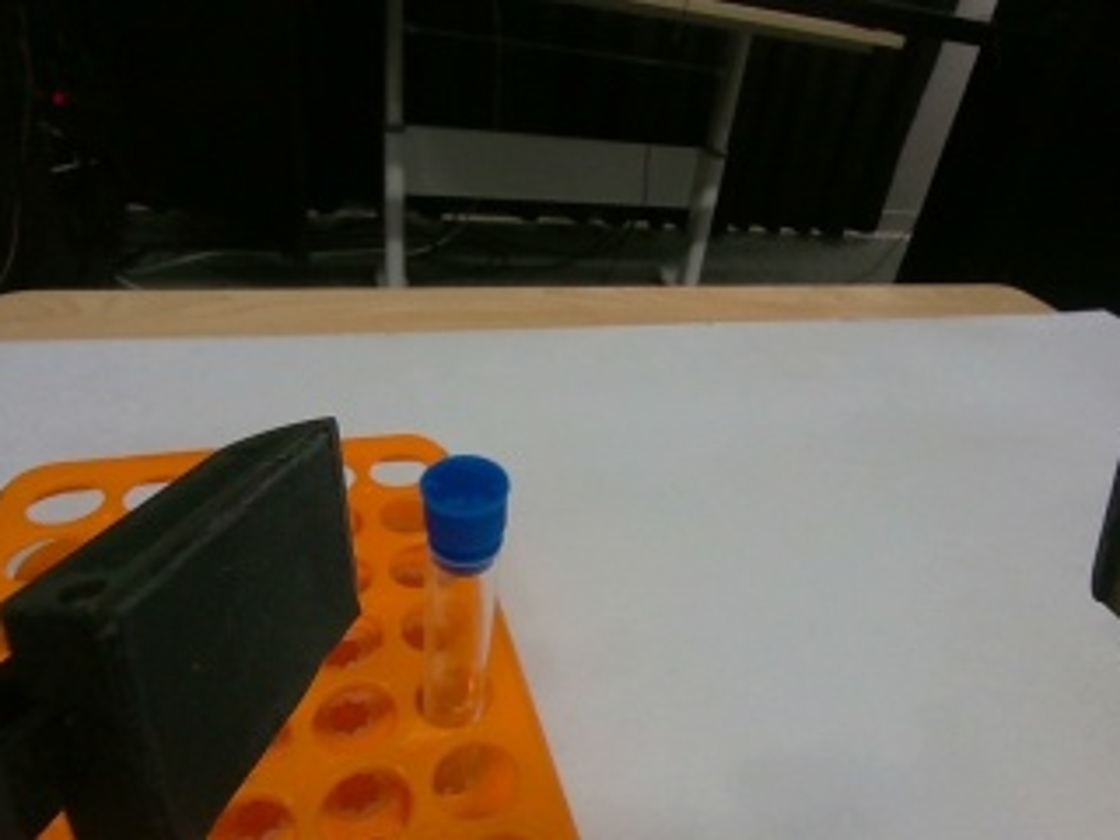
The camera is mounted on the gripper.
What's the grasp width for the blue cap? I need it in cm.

1.5 cm

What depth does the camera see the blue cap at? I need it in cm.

14.4 cm

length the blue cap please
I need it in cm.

2.2 cm

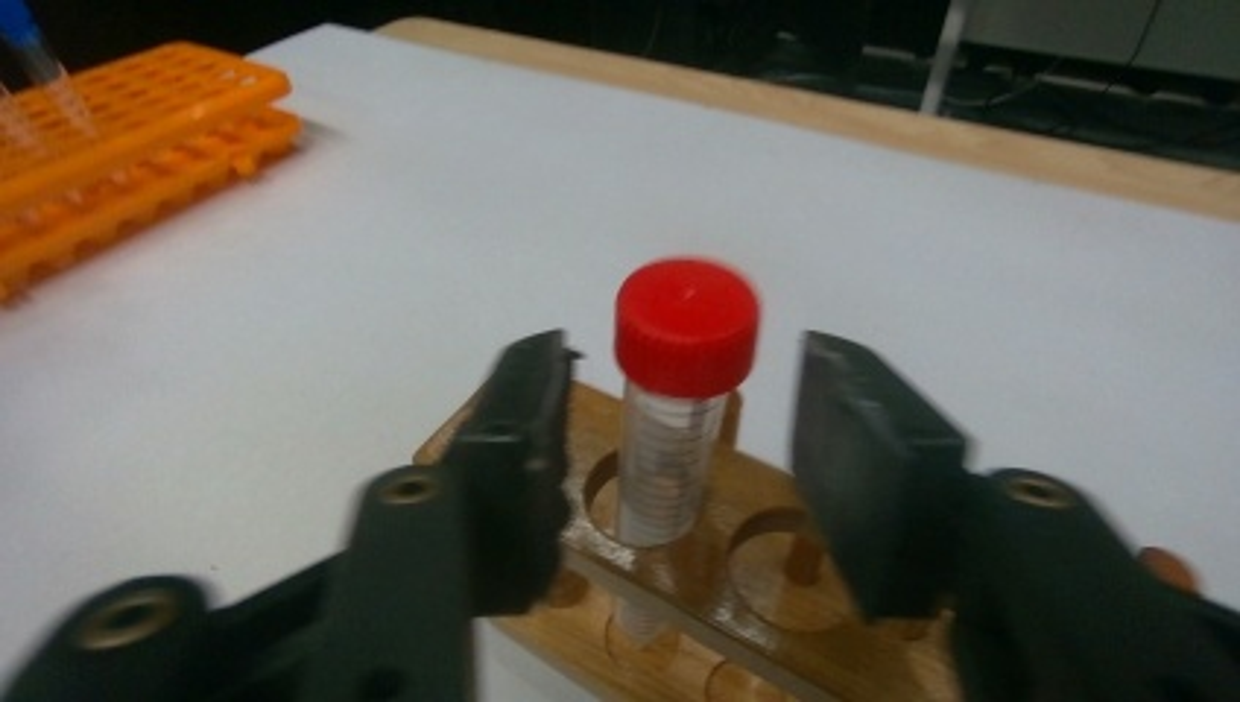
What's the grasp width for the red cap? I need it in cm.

1.9 cm

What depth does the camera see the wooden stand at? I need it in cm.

10.0 cm

